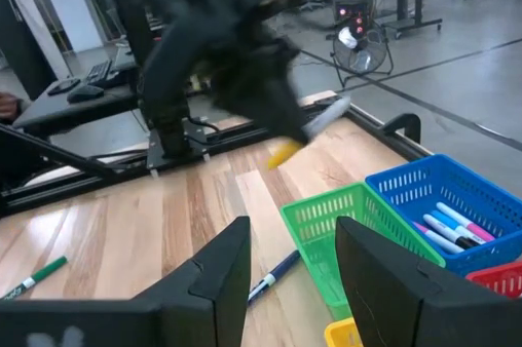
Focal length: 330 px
How much reach is still needed along the approach axis to get level with the marker near (446, 209), in millimeters? Reply in plain English. 267 millimeters ahead.
Relative to the hand, does the marker near (446, 209) fall on the left or right? Reply in plain English. Going by the photo, right.
